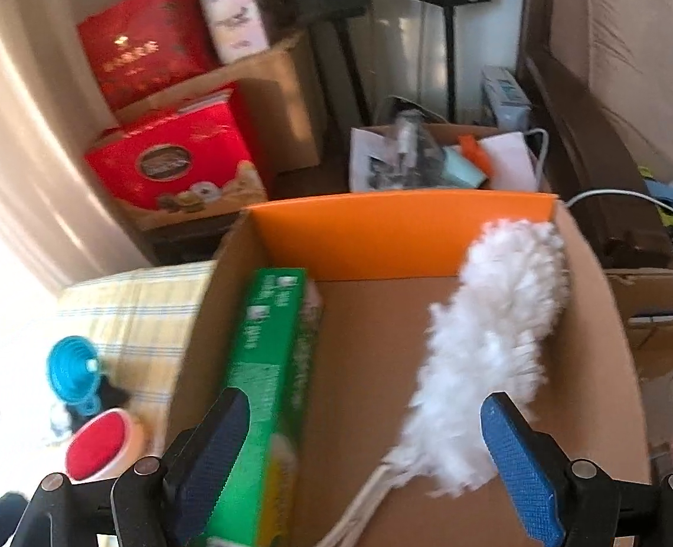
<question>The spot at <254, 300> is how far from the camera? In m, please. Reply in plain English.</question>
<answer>The depth is 0.258m.</answer>
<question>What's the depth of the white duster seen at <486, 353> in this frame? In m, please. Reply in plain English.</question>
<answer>0.189m or so.</answer>
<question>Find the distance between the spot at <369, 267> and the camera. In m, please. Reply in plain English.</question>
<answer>About 0.304m from the camera.</answer>
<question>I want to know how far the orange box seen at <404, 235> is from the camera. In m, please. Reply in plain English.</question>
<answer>0.271m or so.</answer>
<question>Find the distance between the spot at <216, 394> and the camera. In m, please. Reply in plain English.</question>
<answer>The depth is 0.224m.</answer>
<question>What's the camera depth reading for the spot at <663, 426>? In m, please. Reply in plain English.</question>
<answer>Close to 0.171m.</answer>
